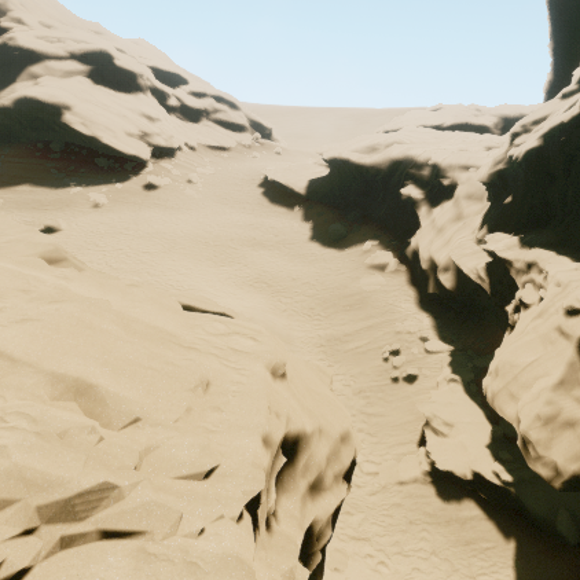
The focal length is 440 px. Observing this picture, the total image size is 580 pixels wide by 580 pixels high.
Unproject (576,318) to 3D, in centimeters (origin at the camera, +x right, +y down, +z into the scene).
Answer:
(688, 63, 1044)

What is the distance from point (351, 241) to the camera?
3162 cm

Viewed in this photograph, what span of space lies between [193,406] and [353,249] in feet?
83.4

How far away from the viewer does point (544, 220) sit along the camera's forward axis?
16842 mm

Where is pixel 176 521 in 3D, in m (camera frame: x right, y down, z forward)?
(-1.07, 2.17, 4.59)

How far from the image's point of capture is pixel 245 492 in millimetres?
5181

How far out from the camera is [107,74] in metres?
45.8

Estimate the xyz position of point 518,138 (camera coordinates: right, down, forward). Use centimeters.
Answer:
(1023, -680, 1848)

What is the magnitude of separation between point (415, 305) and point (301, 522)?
1855 centimetres

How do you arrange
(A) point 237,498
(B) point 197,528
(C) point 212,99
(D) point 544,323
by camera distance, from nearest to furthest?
(B) point 197,528, (A) point 237,498, (D) point 544,323, (C) point 212,99

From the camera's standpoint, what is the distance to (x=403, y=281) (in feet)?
85.9

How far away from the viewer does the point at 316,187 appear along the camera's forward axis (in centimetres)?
3802

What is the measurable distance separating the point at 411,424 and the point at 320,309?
30.9ft

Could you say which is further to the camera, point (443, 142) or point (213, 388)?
point (443, 142)

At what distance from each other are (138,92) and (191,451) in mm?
50388

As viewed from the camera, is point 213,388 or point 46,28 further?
point 46,28

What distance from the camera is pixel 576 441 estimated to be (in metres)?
9.15

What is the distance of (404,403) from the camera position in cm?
1786

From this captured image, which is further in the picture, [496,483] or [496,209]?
[496,209]

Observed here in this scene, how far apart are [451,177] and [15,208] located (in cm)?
3222

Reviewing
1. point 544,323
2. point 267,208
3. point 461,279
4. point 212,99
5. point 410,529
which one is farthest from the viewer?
point 212,99

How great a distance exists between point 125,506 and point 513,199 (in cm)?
1865

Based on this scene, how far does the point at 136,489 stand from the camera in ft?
15.4
